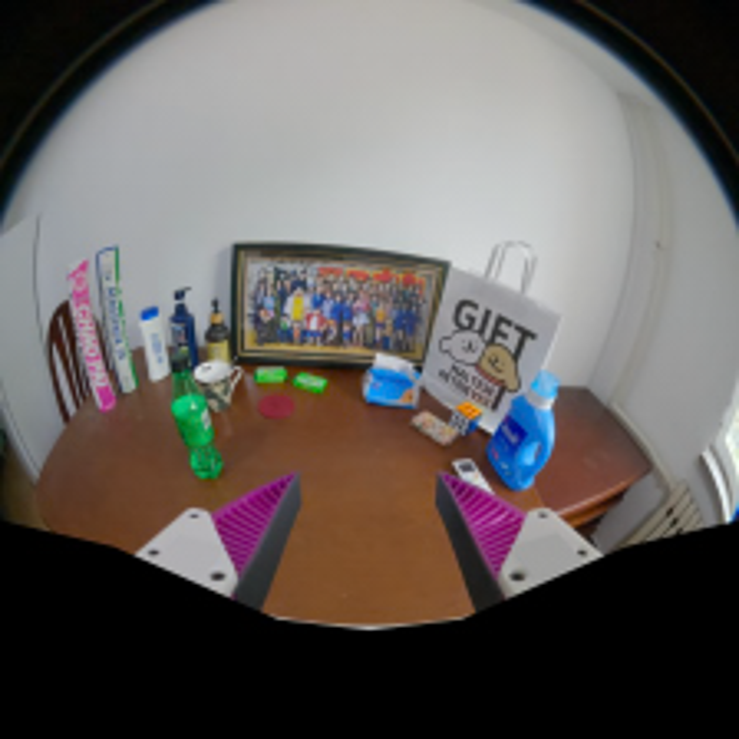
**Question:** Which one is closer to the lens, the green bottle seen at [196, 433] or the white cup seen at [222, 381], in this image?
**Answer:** The green bottle.

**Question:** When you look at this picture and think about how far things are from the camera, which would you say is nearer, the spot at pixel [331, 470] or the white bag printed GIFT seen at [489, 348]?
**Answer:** The spot at pixel [331, 470].

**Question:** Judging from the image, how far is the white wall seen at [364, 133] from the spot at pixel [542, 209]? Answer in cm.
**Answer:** Roughly 63.1 cm.

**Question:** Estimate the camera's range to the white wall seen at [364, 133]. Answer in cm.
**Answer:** Roughly 60.1 cm.

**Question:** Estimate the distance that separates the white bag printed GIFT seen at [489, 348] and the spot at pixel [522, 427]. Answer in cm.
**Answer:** Roughly 21.1 cm.

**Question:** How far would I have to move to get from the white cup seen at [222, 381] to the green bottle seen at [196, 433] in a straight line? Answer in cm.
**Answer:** Roughly 21.5 cm.

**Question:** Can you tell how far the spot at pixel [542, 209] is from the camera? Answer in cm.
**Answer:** Roughly 74.0 cm.

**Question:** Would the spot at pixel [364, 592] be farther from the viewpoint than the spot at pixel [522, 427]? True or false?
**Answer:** False.

